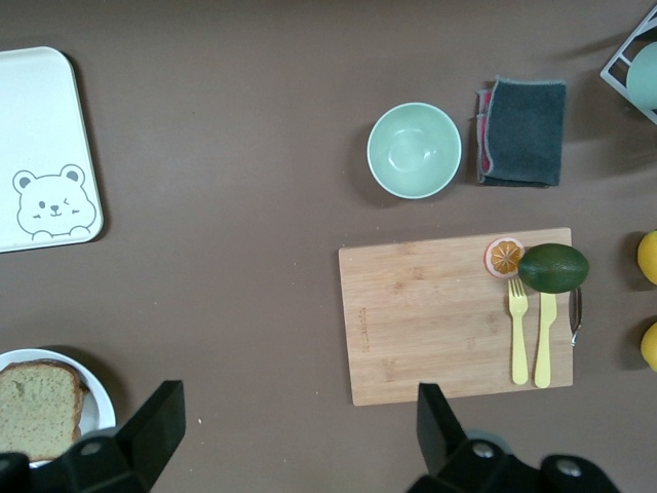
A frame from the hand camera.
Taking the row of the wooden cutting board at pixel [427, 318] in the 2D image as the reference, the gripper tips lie below it.
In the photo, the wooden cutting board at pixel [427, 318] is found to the right of the gripper.
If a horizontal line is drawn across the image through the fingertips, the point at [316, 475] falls below it.
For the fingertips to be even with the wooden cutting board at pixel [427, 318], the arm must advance 399 millimeters.
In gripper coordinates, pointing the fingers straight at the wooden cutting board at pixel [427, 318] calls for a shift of 154 millimeters to the right and 89 millimeters down.
